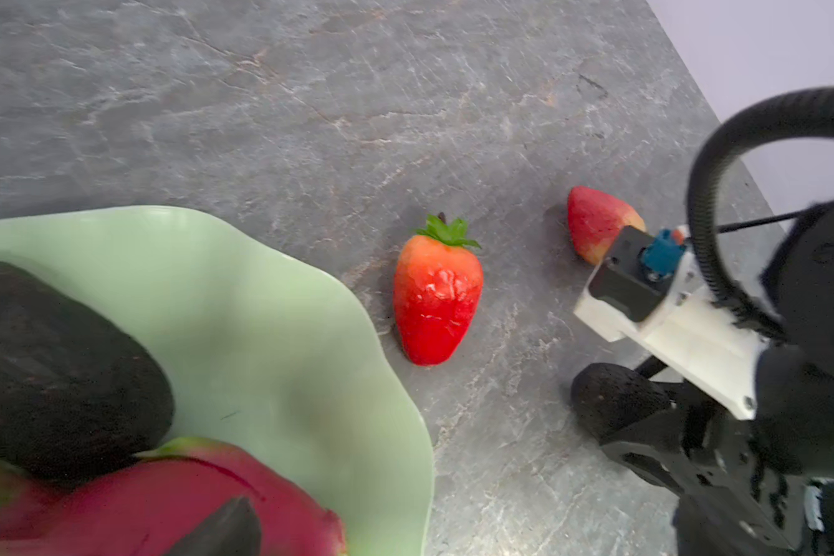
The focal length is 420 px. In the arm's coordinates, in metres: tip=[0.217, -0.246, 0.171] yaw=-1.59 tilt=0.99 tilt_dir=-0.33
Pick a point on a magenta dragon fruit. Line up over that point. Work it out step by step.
Magenta dragon fruit: pixel (297, 538)
Where the gripper would land: (342, 517)
Gap right in the image ≈ -0.022 m
Gap up in the image ≈ -0.005 m
Image right, in the arm's axes = (cos(yaw), sin(yaw)) = (cos(-1.59), sin(-1.59)) = (-0.019, -1.000)
Image up, in the arm's axes = (-sin(yaw), cos(yaw)) = (1.000, -0.019)
Move = gap right × image right + gap up × image up = -0.022 × (-0.019, -1.000) + (-0.005) × (1.000, -0.019) = (-0.005, 0.022) m
Goal = tip + move = (0.217, -0.246) + (-0.005, 0.022) = (0.212, -0.224) m
Distance to move = √((-0.005)² + 0.022²) = 0.023 m
Lined up before the move (within 0.02 m)? 0.023 ≥ 0.02, so no
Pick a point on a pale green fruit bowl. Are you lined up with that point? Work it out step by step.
Pale green fruit bowl: pixel (272, 304)
Where the gripper would land: (342, 517)
Gap right in the image ≈ -0.044 m
Gap up in the image ≈ 0.085 m
Image right, in the arm's axes = (cos(yaw), sin(yaw)) = (cos(-1.59), sin(-1.59)) = (-0.019, -1.000)
Image up, in the arm's axes = (-sin(yaw), cos(yaw)) = (1.000, -0.019)
Move = gap right × image right + gap up × image up = -0.044 × (-0.019, -1.000) + 0.085 × (1.000, -0.019) = (0.086, 0.042) m
Goal = tip + move = (0.217, -0.246) + (0.086, 0.042) = (0.303, -0.204) m
Distance to move = √(0.086² + 0.042²) = 0.096 m
Lined up (within 0.02 m)? 0.096 ≥ 0.02, so no
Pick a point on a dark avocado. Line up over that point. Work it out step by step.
Dark avocado: pixel (32, 362)
Where the gripper would land: (342, 517)
Gap right in the image ≈ -0.115 m
Gap up in the image ≈ 0.046 m
Image right, in the arm's axes = (cos(yaw), sin(yaw)) = (cos(-1.59), sin(-1.59)) = (-0.019, -1.000)
Image up, in the arm's axes = (-sin(yaw), cos(yaw)) = (1.000, -0.019)
Move = gap right × image right + gap up × image up = -0.115 × (-0.019, -1.000) + 0.046 × (1.000, -0.019) = (0.048, 0.114) m
Goal = tip + move = (0.217, -0.246) + (0.048, 0.114) = (0.265, -0.132) m
Distance to move = √(0.048² + 0.114²) = 0.124 m
Lined up before the move (within 0.02 m)? 0.124 ≥ 0.02, so no
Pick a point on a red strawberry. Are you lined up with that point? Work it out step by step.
Red strawberry: pixel (437, 298)
Where the gripper would land: (342, 517)
Gap right in the image ≈ 0.043 m
Gap up in the image ≈ 0.106 m
Image right, in the arm's axes = (cos(yaw), sin(yaw)) = (cos(-1.59), sin(-1.59)) = (-0.019, -1.000)
Image up, in the arm's axes = (-sin(yaw), cos(yaw)) = (1.000, -0.019)
Move = gap right × image right + gap up × image up = 0.043 × (-0.019, -1.000) + 0.106 × (1.000, -0.019) = (0.105, -0.045) m
Goal = tip + move = (0.217, -0.246) + (0.105, -0.045) = (0.322, -0.291) m
Distance to move = √(0.105² + (-0.045)²) = 0.114 m
Lined up (within 0.02 m)? 0.114 ≥ 0.02, so no
